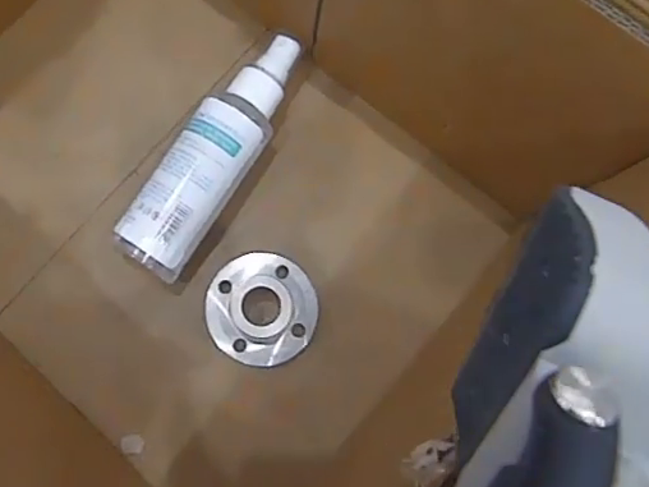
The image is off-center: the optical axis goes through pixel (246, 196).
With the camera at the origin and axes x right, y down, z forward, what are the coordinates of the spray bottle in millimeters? -16, -15, 291
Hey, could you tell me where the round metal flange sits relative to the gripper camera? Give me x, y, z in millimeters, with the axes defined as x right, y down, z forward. 13, 55, 310
